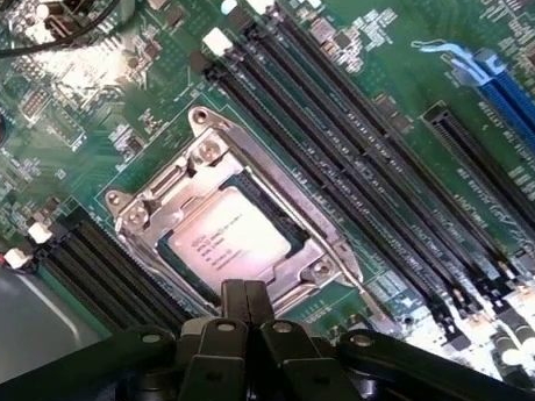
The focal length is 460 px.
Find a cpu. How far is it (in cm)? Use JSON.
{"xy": [228, 241], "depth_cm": 19.7}
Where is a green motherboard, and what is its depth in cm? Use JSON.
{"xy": [361, 62], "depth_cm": 17.2}
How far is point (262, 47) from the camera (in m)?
0.172
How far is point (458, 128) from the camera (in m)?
0.167
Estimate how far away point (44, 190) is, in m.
0.218
